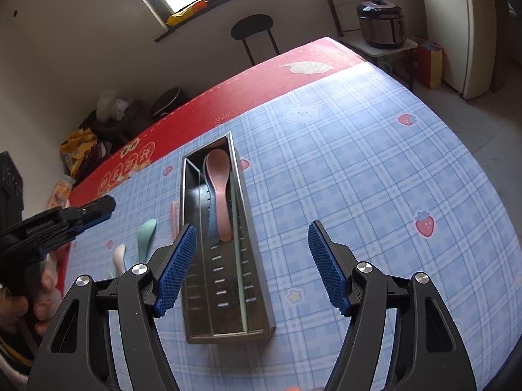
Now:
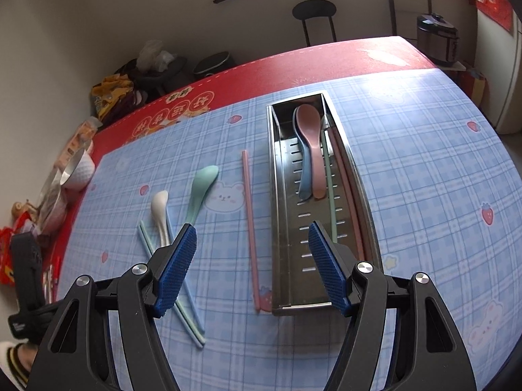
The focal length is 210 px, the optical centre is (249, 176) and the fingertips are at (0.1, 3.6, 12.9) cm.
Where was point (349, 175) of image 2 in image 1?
[245, 218]
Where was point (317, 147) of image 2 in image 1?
[222, 192]
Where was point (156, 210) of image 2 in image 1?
[117, 263]
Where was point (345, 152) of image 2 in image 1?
[241, 195]
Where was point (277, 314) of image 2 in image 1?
[200, 342]
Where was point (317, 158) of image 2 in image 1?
[221, 204]
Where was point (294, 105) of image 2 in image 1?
[205, 153]
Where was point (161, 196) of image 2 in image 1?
[120, 249]
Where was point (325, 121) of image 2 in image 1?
[231, 162]
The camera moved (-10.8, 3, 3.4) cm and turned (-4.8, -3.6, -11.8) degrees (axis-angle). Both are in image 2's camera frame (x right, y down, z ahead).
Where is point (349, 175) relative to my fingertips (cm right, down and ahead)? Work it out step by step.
In image 1: (245, 218)
Lens distortion: too large to triangulate
Depth by eye ≈ 21.5 cm
Right of the camera ≈ 11.1 cm
Down from the camera ≈ -0.2 cm
Offset = (right, down, depth) − fingertips = (11.1, -0.2, 21.5) − (0.1, 3.6, 12.9) = (11.0, -3.8, 8.6) cm
If I closed now, would that point be between the fingertips? no
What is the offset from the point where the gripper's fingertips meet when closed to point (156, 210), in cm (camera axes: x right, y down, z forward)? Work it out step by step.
In image 1: (117, 263)
Lens distortion: too large to triangulate
Depth by eye ≈ 30.5 cm
Right of the camera ≈ -14.8 cm
Down from the camera ≈ 5.4 cm
Offset = (right, down, depth) − fingertips = (-14.8, 5.4, 30.5) − (0.1, 3.6, 12.9) = (-14.9, 1.8, 17.6) cm
If I closed now, would that point be between the fingertips? no
